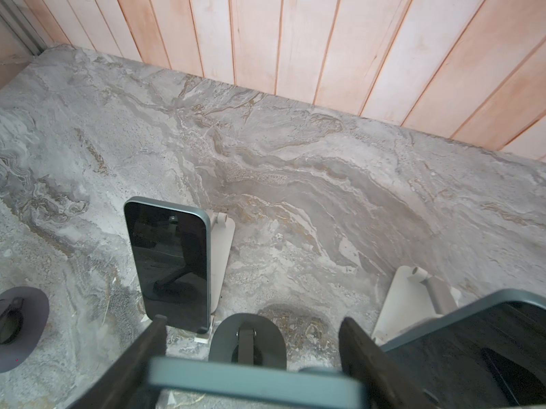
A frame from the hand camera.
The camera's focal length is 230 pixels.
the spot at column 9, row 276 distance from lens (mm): 262
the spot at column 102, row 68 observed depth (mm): 426
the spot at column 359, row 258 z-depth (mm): 296
